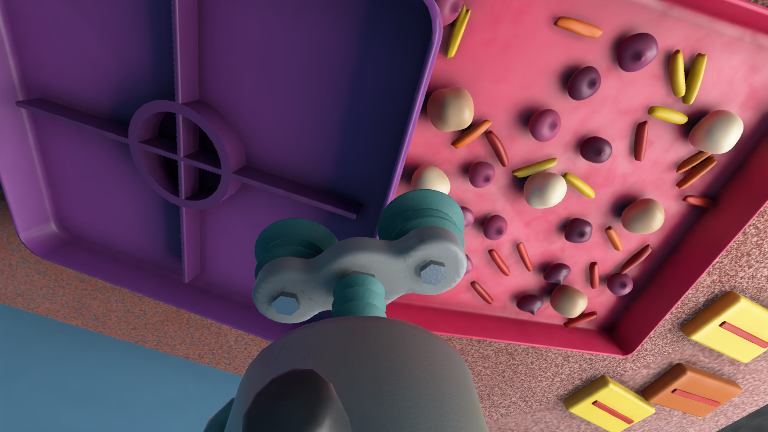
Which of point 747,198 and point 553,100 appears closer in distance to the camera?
point 553,100

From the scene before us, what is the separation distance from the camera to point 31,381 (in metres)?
0.735

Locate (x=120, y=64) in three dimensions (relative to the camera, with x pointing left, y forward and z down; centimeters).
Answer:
(25.4, 33.7, -14.6)

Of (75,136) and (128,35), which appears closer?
(128,35)

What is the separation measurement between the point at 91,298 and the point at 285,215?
396 millimetres

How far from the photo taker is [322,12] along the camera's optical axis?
28.0 cm

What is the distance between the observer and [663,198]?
49.2 centimetres

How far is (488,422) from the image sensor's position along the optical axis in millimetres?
775

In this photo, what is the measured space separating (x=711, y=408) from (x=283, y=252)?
1052 millimetres

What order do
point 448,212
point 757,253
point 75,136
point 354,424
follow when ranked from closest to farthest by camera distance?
point 354,424 < point 448,212 < point 75,136 < point 757,253

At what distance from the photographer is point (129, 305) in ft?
1.788

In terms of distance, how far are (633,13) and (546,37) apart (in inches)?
3.63

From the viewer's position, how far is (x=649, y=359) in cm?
69.3

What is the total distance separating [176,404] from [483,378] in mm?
732

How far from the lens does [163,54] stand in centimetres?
32.4

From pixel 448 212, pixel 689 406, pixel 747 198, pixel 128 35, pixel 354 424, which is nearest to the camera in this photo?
pixel 354 424

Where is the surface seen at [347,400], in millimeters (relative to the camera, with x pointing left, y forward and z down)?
(5, 52, 27)

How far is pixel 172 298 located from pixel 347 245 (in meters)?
0.408

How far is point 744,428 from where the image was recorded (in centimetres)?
110.0

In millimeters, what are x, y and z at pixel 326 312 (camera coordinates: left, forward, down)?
(70, 428, 118)

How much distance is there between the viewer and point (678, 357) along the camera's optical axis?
2.280ft

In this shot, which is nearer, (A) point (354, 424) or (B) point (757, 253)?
(A) point (354, 424)

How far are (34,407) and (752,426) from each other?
75.80 inches
